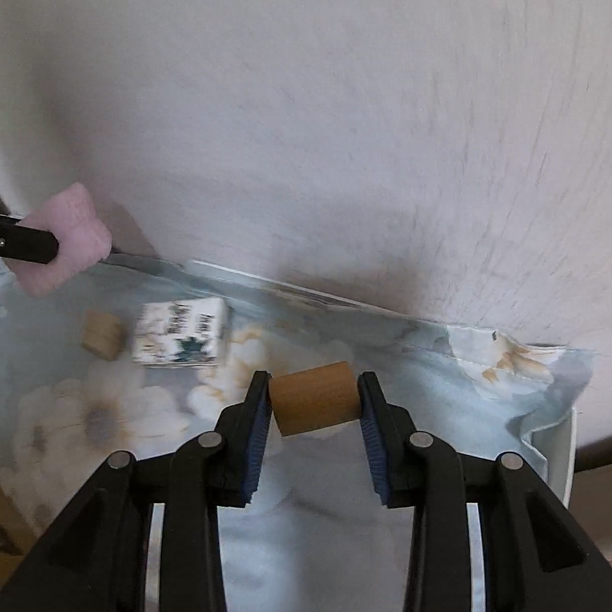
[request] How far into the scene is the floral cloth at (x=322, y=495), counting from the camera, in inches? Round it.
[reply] 6 in
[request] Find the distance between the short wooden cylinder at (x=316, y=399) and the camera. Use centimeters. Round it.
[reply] 11 cm
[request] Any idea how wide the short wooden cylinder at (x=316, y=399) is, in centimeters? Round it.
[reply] 3 cm
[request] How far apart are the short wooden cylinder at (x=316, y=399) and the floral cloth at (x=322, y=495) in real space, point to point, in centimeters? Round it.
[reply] 8 cm
